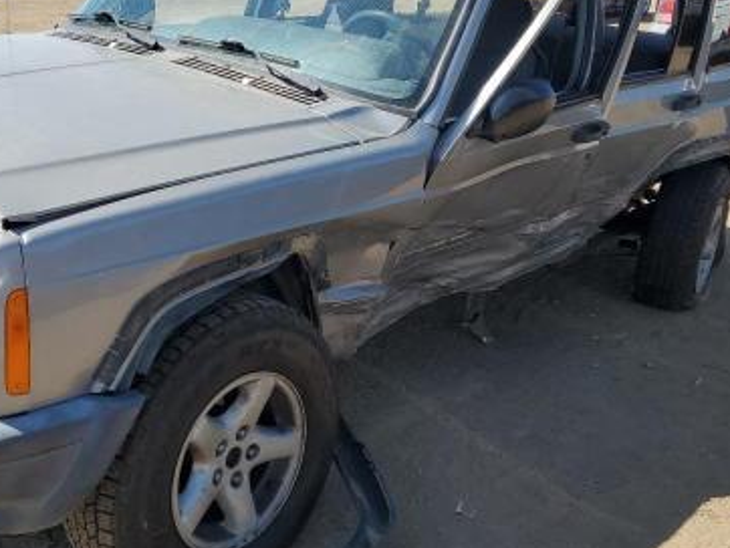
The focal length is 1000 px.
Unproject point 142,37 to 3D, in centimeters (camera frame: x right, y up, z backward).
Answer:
(-85, 90, -372)

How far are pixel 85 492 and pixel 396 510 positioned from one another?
131 centimetres

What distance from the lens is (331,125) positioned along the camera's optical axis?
3.06m

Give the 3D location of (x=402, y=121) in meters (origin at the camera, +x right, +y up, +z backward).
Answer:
(0.12, 0.48, -3.18)

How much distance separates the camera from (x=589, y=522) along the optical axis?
11.7ft

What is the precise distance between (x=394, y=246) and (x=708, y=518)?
1509mm

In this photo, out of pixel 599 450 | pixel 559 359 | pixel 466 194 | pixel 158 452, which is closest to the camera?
pixel 158 452

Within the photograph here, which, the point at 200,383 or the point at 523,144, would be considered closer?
the point at 200,383

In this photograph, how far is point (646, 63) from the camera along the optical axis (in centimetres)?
461

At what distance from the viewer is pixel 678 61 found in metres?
4.78

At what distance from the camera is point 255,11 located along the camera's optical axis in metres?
3.70

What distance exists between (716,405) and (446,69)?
217 cm

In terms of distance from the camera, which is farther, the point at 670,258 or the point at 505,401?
the point at 670,258

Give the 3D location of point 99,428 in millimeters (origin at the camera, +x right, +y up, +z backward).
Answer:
(-628, -366, -2334)

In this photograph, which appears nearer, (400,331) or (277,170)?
(277,170)

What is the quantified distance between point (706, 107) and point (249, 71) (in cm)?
263

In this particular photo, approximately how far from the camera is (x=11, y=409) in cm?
222

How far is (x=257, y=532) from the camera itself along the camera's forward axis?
9.76 feet

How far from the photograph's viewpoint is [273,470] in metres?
3.06

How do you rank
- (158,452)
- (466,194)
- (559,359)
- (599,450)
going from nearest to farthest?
(158,452) < (466,194) < (599,450) < (559,359)

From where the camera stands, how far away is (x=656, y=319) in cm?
547

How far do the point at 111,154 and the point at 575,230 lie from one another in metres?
2.54

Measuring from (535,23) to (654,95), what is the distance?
1.25 m
